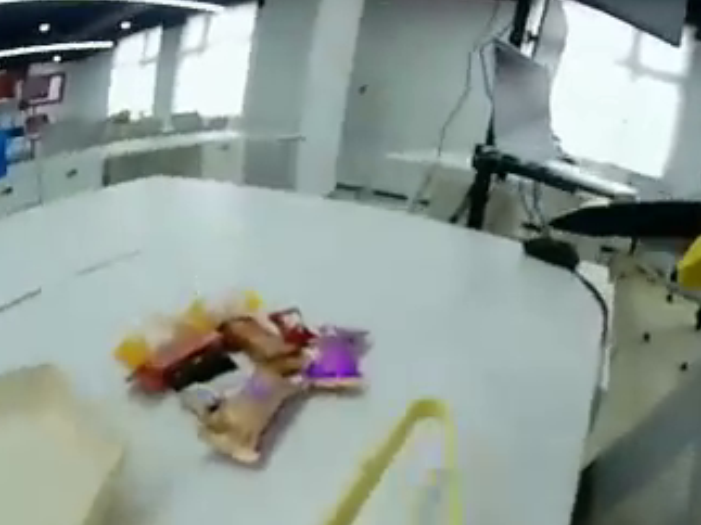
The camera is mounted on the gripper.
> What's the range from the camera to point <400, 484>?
It's 22.2 cm away.
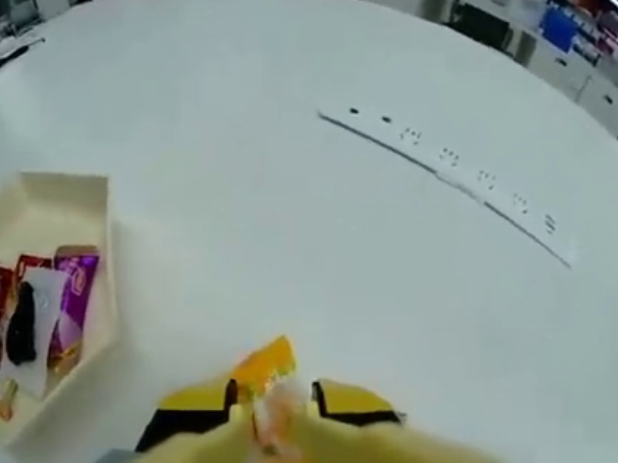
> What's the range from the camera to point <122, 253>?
It's 18.4 cm away.
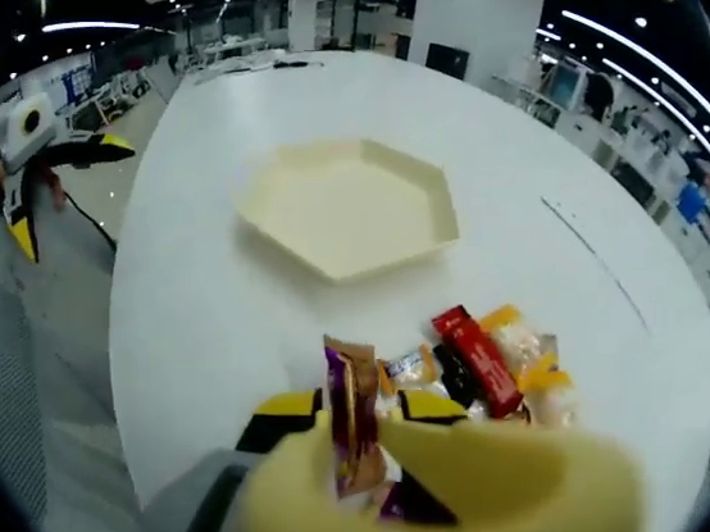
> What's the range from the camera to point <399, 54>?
It's 265.7 cm away.
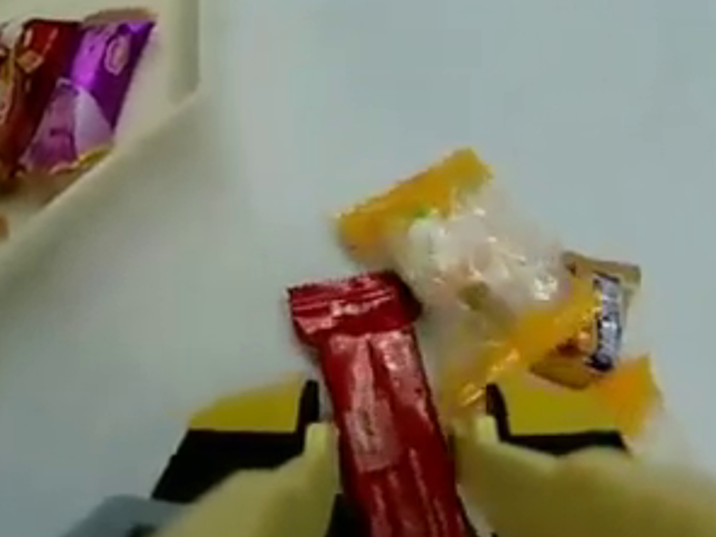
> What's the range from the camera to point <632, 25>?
It's 18.7 cm away.
